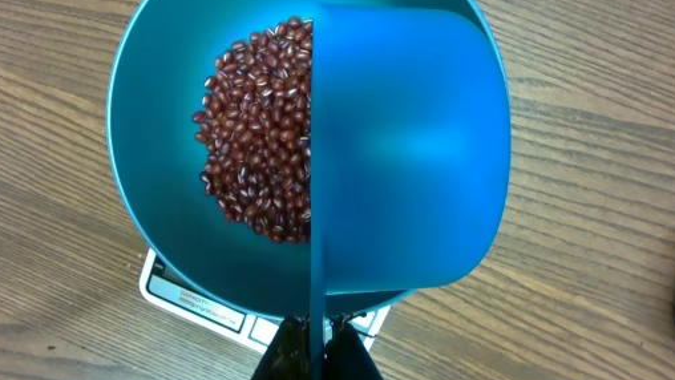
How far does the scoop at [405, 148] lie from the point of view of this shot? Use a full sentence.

In this image, the depth of the scoop at [405, 148] is roughly 9.2 cm.

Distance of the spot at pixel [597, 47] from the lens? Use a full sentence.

The distance between the camera and the spot at pixel [597, 47] comes out to 26.7 cm.

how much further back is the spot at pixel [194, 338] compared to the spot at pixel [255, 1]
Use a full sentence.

The spot at pixel [194, 338] is more remote from the camera than the spot at pixel [255, 1] by 8.0 cm.

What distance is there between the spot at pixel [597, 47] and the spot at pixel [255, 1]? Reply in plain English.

Straight-line distance, the spot at pixel [597, 47] to the spot at pixel [255, 1]: 20.8 cm.

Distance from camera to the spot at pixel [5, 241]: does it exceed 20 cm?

yes

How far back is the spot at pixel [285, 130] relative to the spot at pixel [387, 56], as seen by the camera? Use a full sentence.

In this image, the spot at pixel [285, 130] is behind the spot at pixel [387, 56] by roughly 12.4 cm.

